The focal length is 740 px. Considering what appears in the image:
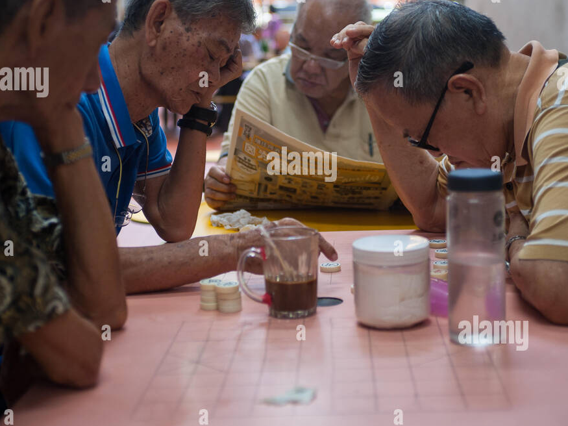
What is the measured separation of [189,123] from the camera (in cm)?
227

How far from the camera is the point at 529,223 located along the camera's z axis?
1.66 metres

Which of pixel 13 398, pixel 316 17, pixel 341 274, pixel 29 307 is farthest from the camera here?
pixel 316 17

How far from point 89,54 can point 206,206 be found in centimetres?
172

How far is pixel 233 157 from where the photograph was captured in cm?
254

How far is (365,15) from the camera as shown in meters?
3.02

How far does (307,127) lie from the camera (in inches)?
124

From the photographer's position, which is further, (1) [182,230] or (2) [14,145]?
(1) [182,230]

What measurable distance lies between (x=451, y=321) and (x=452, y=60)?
0.61 m

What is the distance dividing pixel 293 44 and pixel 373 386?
2178 mm

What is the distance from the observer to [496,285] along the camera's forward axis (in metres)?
1.23

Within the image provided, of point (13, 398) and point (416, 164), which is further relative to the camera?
point (416, 164)

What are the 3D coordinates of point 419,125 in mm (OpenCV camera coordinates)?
(306, -197, 1664)

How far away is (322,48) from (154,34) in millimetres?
1178

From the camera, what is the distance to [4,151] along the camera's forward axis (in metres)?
1.19

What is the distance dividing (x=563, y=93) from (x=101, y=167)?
1156 mm

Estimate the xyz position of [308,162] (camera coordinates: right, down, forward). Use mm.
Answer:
(78, -164, 2384)

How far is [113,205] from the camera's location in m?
2.10

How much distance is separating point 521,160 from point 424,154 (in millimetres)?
598

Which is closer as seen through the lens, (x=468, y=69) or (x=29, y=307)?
(x=29, y=307)

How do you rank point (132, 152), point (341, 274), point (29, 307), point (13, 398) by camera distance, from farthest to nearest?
point (132, 152), point (341, 274), point (13, 398), point (29, 307)

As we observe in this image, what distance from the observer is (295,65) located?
3.07m

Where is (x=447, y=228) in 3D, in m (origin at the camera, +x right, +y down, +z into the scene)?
(0.27, 0.03, 1.24)
